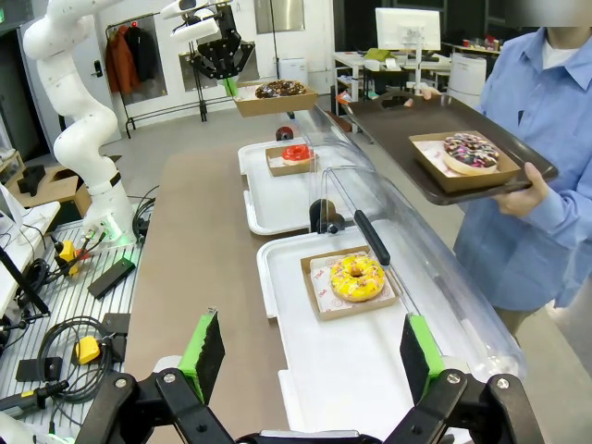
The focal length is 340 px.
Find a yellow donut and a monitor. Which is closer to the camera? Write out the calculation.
Yellow donut: at (356, 277), depth ≈ 56.3 cm
Monitor: at (400, 27), depth ≈ 215.9 cm
Comparison: 56.3 < 215.9
Closer to the camera: yellow donut
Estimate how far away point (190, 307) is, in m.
0.568
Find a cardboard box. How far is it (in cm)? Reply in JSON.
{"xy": [250, 105], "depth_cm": 57.3}
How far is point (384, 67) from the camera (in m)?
2.667
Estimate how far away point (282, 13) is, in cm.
336.9
